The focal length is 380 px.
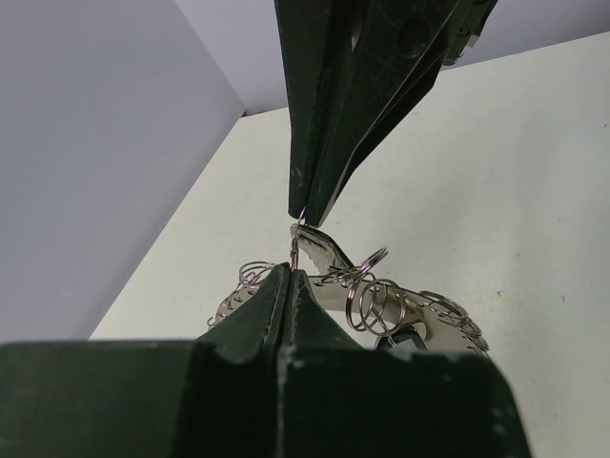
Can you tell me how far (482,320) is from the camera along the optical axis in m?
0.343

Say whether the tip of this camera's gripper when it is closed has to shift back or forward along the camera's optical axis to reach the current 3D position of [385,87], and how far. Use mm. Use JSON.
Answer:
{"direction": "back", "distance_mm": 45}

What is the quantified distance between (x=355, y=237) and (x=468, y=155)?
179 millimetres

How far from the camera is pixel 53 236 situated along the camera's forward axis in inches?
23.03

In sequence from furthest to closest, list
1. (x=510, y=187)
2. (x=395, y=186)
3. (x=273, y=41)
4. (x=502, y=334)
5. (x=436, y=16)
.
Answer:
1. (x=273, y=41)
2. (x=395, y=186)
3. (x=510, y=187)
4. (x=502, y=334)
5. (x=436, y=16)

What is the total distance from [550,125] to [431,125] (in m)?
0.153

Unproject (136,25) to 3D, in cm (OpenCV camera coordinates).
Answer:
(-31.1, -38.9, 69.4)

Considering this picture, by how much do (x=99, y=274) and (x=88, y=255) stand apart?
3.9cm

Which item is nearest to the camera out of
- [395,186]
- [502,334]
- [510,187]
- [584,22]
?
[502,334]

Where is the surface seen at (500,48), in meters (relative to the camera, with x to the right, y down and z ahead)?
(0.327, -0.305, 0.612)

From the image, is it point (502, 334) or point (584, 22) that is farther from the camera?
point (584, 22)

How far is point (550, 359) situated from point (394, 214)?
23.3 centimetres

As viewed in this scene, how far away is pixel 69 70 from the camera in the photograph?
23.61 inches

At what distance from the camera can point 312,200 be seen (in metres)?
0.142

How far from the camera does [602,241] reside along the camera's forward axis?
338 mm

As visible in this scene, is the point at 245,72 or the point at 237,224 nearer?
the point at 237,224

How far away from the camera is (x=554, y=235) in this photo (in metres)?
0.362

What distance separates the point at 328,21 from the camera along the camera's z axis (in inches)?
3.88

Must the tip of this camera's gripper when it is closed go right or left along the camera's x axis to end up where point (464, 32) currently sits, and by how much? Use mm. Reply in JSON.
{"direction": "right", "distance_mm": 61}

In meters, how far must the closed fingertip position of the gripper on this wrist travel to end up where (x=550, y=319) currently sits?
0.280

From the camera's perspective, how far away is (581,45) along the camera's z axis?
0.513 metres

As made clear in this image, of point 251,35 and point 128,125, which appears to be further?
point 251,35

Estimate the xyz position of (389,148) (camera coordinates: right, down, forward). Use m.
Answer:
(0.130, -0.128, 0.564)

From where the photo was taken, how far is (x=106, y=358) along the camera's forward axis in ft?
0.109

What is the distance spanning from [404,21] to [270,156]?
63.5cm

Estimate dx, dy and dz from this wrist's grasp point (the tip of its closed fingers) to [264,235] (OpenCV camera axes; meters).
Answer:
(-0.053, -0.014, 0.422)

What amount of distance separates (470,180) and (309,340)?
0.434 m
